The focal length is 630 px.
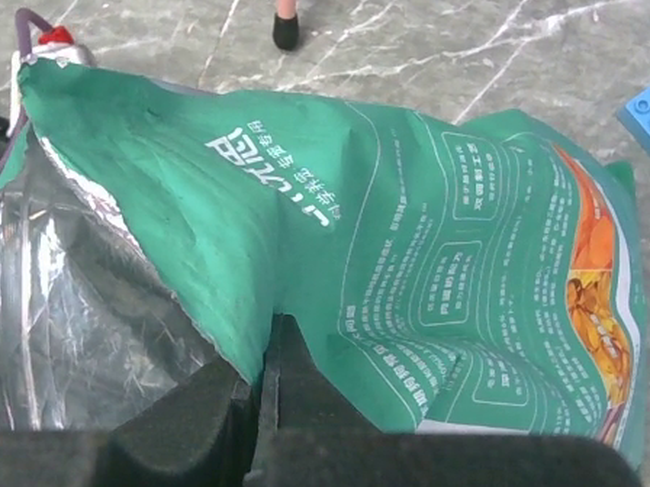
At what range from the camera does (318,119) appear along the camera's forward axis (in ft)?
0.543

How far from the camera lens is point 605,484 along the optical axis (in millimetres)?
33

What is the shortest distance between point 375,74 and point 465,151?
0.992 ft

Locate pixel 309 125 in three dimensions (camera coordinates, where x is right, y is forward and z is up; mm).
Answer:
(-4, 163, 31)

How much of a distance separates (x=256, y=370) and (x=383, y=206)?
0.256ft

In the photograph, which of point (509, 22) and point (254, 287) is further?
point (509, 22)

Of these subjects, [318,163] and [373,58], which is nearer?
[318,163]

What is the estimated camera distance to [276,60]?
48.7cm

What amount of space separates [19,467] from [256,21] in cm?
49.8

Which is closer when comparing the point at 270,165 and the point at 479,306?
the point at 270,165

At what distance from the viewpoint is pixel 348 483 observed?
0.104ft

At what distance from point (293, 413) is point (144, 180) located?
0.066 metres

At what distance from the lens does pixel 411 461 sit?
33 millimetres

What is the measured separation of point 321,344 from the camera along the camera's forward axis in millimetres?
158

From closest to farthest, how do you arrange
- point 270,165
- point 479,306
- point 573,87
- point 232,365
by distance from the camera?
point 232,365, point 270,165, point 479,306, point 573,87

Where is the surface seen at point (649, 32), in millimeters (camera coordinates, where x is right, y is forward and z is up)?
(235, 469, 154)

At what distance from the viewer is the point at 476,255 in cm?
19.4

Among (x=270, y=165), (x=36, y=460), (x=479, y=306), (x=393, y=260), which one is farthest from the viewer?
(x=479, y=306)

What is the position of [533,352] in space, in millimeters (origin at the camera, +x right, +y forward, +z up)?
(66, 203, -35)

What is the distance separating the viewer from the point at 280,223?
13.8cm

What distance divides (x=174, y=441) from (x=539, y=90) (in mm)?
453

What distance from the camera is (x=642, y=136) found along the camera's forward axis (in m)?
0.452

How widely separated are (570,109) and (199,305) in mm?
421
